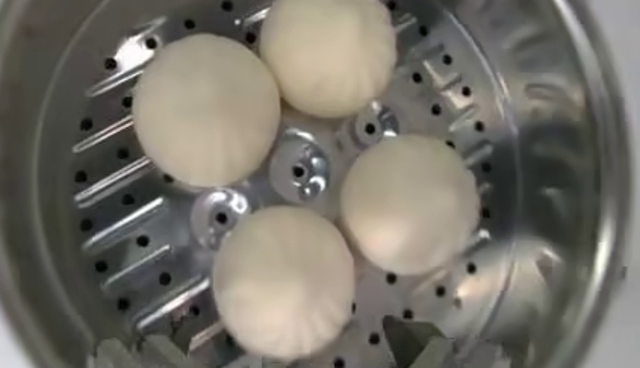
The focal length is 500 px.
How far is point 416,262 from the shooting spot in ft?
0.886

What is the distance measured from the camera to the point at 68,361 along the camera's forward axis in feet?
0.622

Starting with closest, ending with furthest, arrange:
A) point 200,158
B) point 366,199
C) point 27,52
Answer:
point 27,52, point 200,158, point 366,199

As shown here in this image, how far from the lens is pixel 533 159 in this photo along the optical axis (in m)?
0.306

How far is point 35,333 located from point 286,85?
6.64 inches

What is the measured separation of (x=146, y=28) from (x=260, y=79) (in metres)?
0.074

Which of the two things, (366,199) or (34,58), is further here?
(366,199)

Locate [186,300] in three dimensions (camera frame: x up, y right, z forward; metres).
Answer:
(-0.062, -0.071, 0.255)

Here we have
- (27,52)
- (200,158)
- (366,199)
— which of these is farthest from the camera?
(366,199)

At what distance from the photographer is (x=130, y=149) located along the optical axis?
25.7 centimetres

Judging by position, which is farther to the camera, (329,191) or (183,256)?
(329,191)

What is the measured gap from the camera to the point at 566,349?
0.237 meters

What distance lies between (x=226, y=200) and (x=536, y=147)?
184 mm

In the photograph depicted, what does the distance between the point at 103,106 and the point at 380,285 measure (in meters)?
0.183

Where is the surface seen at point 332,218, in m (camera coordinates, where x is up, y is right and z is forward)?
(-0.020, 0.006, 0.285)

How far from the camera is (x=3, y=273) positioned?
0.171 metres

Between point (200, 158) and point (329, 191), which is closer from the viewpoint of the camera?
point (200, 158)

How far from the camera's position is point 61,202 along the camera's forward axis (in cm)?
23.9

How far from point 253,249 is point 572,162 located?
18.1cm

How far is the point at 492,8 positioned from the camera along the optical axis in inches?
11.79

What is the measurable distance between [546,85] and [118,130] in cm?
23.7

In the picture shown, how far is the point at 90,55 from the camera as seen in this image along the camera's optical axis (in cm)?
25.4

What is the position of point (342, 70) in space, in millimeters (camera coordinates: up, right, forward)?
(57, 11, 258)
